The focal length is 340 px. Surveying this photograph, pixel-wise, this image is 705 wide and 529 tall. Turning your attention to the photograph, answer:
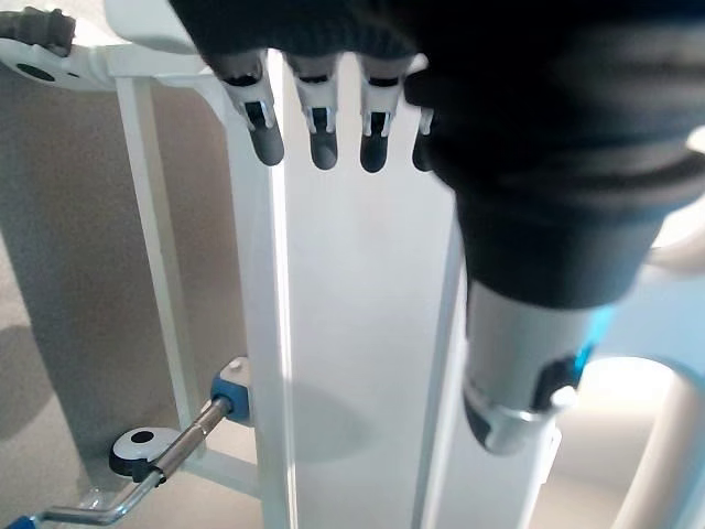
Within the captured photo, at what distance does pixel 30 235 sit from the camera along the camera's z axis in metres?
0.495

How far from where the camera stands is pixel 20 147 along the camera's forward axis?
18.31 inches

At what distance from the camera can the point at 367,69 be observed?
0.120m

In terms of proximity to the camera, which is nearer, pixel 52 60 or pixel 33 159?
pixel 52 60

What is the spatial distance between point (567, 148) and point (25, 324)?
27.53 inches

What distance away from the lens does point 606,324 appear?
0.649 ft

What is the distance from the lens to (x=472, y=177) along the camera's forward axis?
6.0cm

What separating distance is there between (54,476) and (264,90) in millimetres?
764

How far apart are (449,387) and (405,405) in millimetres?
38

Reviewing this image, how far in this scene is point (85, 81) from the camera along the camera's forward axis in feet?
1.370

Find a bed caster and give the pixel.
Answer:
[139,446]

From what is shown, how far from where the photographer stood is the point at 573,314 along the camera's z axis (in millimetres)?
65

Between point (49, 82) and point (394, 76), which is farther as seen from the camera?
point (49, 82)

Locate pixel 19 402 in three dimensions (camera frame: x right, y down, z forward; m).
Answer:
(-0.512, 0.180, 0.516)

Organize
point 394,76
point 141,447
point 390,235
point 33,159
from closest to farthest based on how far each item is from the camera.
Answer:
1. point 394,76
2. point 390,235
3. point 33,159
4. point 141,447

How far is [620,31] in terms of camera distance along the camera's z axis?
1.63 inches

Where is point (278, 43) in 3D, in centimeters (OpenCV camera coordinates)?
(-1.7, -5.0, 7.2)

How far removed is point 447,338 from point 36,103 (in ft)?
2.054
